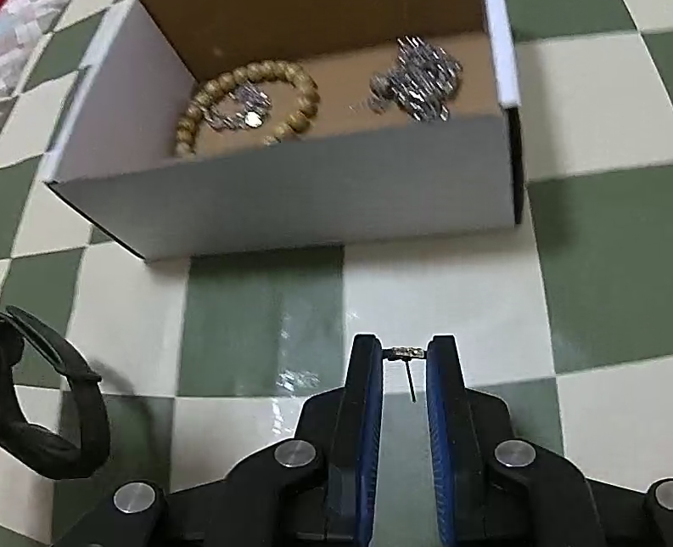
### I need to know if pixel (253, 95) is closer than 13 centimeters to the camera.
no

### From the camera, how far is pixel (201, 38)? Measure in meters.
0.254 meters

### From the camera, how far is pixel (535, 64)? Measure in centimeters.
21.6 centimeters

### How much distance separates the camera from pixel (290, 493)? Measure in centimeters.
7.3 centimeters

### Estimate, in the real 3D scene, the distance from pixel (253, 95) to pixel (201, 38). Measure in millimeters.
44 millimeters

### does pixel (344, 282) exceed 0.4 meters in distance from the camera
no

